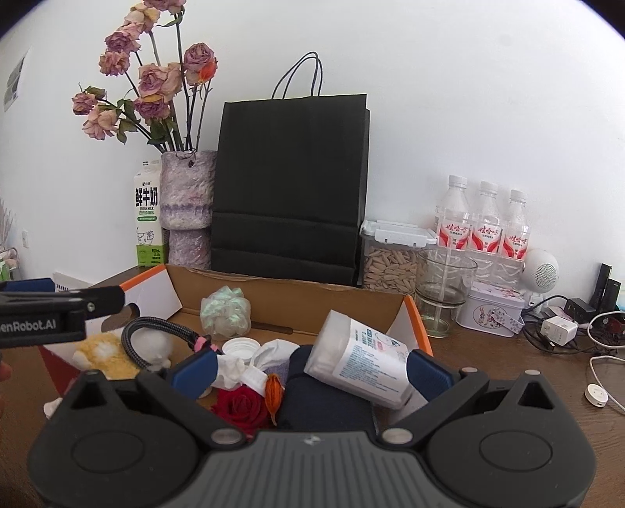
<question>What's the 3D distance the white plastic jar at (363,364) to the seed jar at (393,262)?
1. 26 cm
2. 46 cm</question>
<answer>1.</answer>
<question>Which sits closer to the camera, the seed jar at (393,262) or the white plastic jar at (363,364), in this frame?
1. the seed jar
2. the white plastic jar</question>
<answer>2.</answer>
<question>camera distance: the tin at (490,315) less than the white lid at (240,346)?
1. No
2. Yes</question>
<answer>1.</answer>
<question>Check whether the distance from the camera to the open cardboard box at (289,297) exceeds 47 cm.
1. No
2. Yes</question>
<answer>1.</answer>
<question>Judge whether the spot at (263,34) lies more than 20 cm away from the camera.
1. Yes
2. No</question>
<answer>1.</answer>
